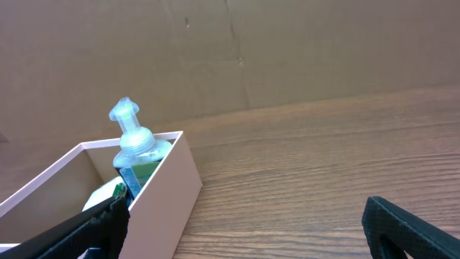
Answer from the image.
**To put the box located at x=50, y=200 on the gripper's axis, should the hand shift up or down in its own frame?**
down

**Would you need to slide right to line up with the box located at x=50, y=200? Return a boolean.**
false

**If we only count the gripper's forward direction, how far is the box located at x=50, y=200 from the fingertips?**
195 mm

